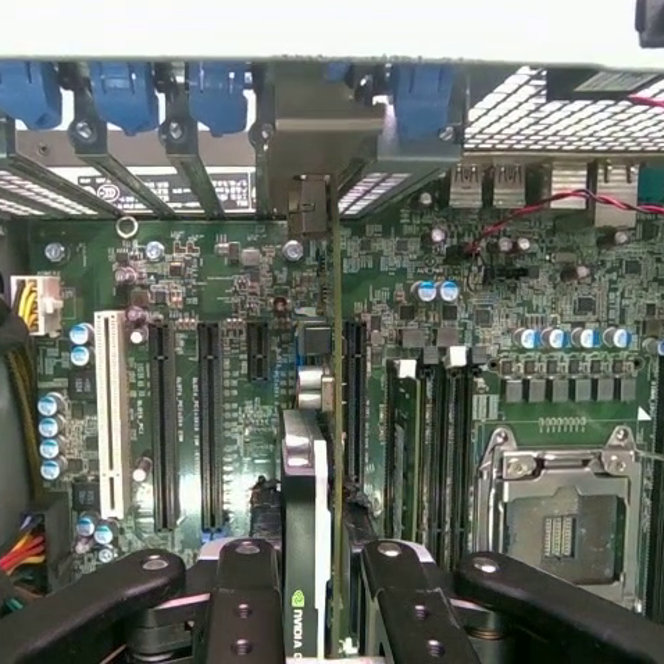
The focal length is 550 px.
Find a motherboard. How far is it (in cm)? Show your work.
Location: (502, 354)
Endpoints: (38, 370), (659, 411)
Size in the image = sqrt((659 - 38)^2 + (411 - 370)^2) = 622 px
Physical size: about 27.7 cm
Distance from the camera = focal length * physical size / size in the image = 550 * 27.7 / 622 = 24.5 cm
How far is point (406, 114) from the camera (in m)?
0.115
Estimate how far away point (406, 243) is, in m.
0.234
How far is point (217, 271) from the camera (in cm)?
23.3
